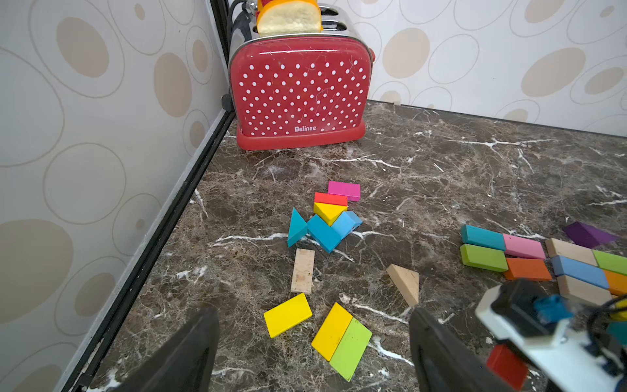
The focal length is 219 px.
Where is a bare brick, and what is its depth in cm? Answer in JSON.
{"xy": [303, 270], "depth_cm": 32.9}
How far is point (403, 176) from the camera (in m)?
0.45
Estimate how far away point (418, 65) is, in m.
0.54
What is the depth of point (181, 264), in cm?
34.1
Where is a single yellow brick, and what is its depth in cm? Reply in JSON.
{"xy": [287, 314], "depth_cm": 29.7}
